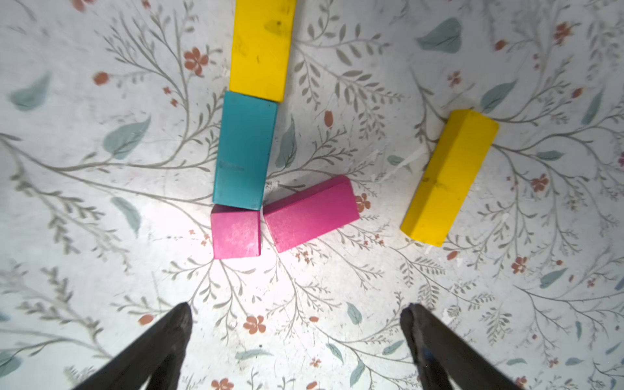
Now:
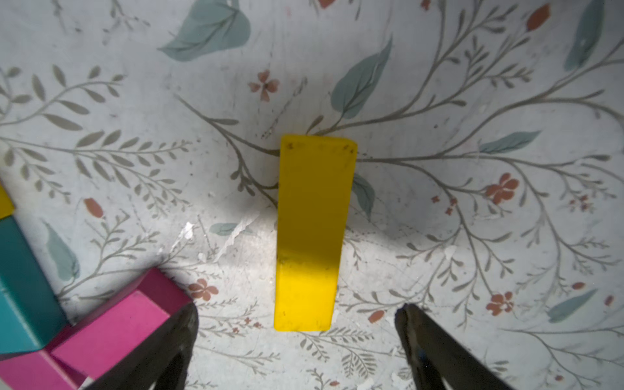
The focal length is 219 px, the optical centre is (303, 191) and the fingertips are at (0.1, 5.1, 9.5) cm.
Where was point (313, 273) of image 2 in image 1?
[450, 200]
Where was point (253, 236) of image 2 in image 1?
[409, 171]
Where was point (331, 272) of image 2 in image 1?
[459, 203]
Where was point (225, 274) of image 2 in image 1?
[380, 194]
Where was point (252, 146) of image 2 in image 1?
[433, 111]
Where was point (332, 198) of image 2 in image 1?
[478, 153]
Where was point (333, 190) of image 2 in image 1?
[480, 148]
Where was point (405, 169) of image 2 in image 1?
[500, 154]
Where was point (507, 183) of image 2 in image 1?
[543, 180]
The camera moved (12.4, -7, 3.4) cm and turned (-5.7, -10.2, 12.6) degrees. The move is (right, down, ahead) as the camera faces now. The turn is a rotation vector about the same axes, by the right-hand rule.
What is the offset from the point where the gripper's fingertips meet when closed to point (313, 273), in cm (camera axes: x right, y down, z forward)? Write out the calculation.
In image 1: (450, 200)
Lens distortion: small
With the camera's turn undone = (450, 200) rotated by (5.7, 10.2, -12.6) degrees = (512, 136)
Disparity in x = 512 - 313 = 199 px
Pixels from centre = 512 - 303 = 209 px
Depth = (focal length * move right - pixels from centre * move ahead) / disparity = (219 * 12.4 - 209 * 3.4) / 199 = (2715.6 - 710.6) / 199 = 2005 / 199 = 10.1 cm
Right of the camera: about 0.5 cm
Down from the camera: about 3.5 cm
Offset = (right, down, depth) - fingertips = (0.5, 3.5, 10.1) - (0.1, 5.1, 9.5) = (0.4, -1.6, 0.6) cm
Between the fingers? maybe
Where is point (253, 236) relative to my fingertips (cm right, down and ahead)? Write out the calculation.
In image 1: (409, 171)
Lens distortion: small
With the camera's turn undone = (409, 171) rotated by (5.7, 10.2, -12.6) degrees = (454, 115)
Disparity in x = 454 - 253 = 201 px
Pixels from centre = 454 - 303 = 151 px
Depth = (focal length * move right - pixels from centre * move ahead) / disparity = (219 * 12.4 - 151 * 3.4) / 201 = (2715.6 - 513.4) / 201 = 2202.2 / 201 = 11.0 cm
Right of the camera: about -2.5 cm
Down from the camera: about 2.1 cm
Offset = (right, down, depth) - fingertips = (-2.5, 2.1, 11.0) - (0.1, 5.1, 9.5) = (-2.6, -3.0, 1.5) cm
Between the fingers? no
